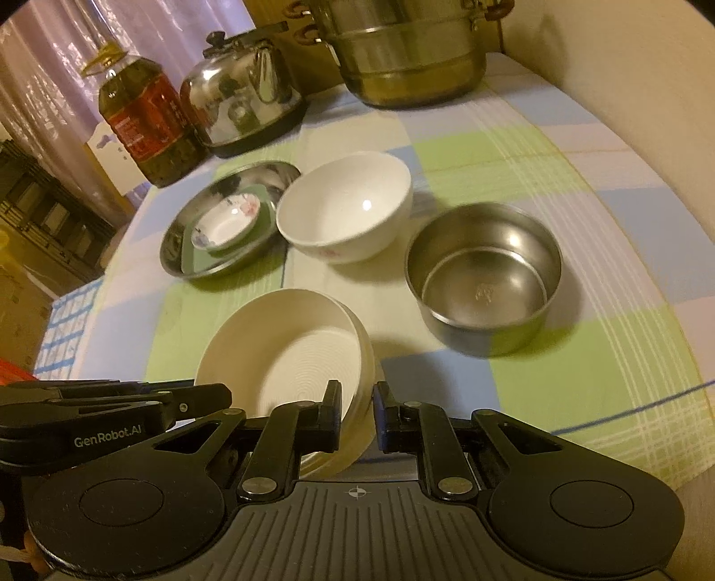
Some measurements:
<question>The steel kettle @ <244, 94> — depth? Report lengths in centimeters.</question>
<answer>46.0</answer>
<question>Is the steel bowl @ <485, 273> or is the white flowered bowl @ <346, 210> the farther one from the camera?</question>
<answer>white flowered bowl</answer>
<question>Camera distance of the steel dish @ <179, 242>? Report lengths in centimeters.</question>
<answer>40.1</answer>
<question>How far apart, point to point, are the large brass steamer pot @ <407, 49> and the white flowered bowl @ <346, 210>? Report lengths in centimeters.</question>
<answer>27.6</answer>
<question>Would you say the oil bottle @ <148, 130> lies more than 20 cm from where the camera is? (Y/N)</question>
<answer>Y.</answer>
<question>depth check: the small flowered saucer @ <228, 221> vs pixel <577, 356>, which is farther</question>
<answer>small flowered saucer @ <228, 221></answer>
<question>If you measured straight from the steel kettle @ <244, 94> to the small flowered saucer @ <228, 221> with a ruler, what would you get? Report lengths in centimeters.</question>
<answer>25.1</answer>
